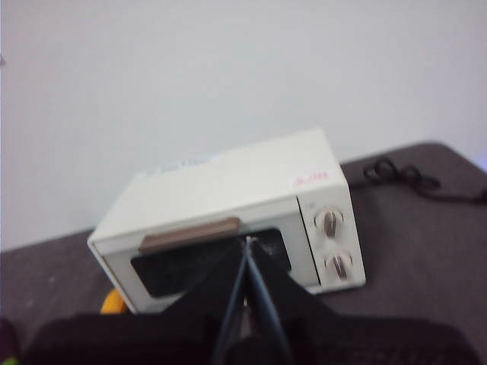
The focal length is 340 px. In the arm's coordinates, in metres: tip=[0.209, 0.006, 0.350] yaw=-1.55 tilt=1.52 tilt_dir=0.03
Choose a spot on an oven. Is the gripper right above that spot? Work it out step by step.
Oven: at (229, 206)
Going straight down, the gripper lands: below the image
Gap right in the image ≈ -0.057 m
Gap up in the image ≈ 0.281 m
Image right, in the arm's axes = (cos(yaw), sin(yaw)) = (cos(-1.55), sin(-1.55)) = (0.021, -1.000)
Image up, in the arm's axes = (-sin(yaw), cos(yaw)) = (1.000, 0.021)
Move = gap right × image right + gap up × image up = -0.057 × (0.021, -1.000) + 0.281 × (1.000, 0.021) = (0.280, 0.063) m
Target = tip + move = (0.209, 0.006) + (0.280, 0.063) = (0.489, 0.069) m
Distance to move = √(0.280² + 0.063²) = 0.287 m
Lined up (within 0.02 m)? 0.287 ≥ 0.02, so no
